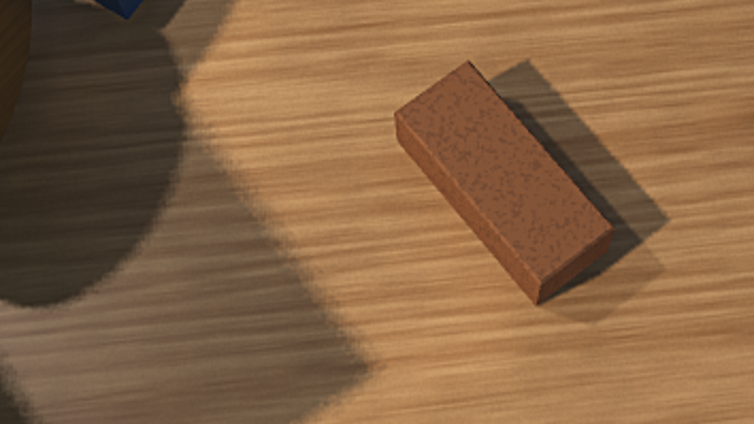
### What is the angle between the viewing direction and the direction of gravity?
roughly 21°

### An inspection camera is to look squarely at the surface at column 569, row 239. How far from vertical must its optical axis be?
roughly 0°

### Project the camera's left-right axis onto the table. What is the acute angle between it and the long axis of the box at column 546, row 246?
roughly 53°

